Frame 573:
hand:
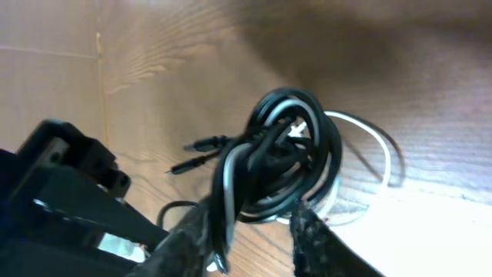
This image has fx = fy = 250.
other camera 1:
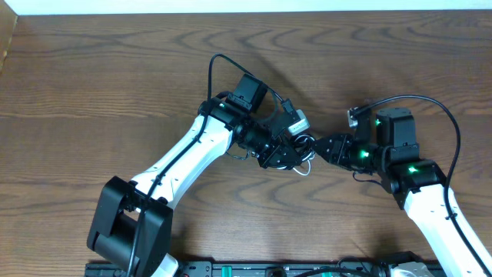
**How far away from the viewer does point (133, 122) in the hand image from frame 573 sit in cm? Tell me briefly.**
Estimated at 63.9 centimetres.

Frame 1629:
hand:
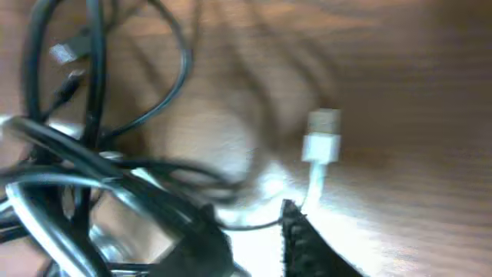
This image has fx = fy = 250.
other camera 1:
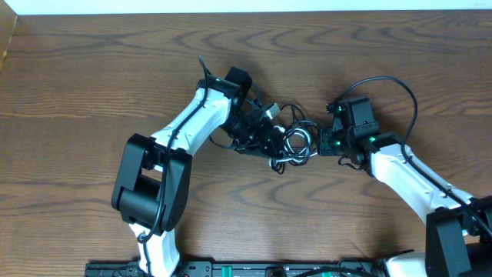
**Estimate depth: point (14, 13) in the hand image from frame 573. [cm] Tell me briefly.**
I'd say 70.0 centimetres.

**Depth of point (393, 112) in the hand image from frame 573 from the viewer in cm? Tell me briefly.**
Point (393, 112) in the hand image from frame 573 sits about 18.4 centimetres away.

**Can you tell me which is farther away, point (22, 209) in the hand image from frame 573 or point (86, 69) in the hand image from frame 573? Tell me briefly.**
Point (86, 69) in the hand image from frame 573 lies farther out.

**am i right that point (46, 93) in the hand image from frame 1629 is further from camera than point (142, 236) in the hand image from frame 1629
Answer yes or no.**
yes

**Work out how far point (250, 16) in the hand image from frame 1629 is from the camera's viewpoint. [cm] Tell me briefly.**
About 13.8 centimetres.

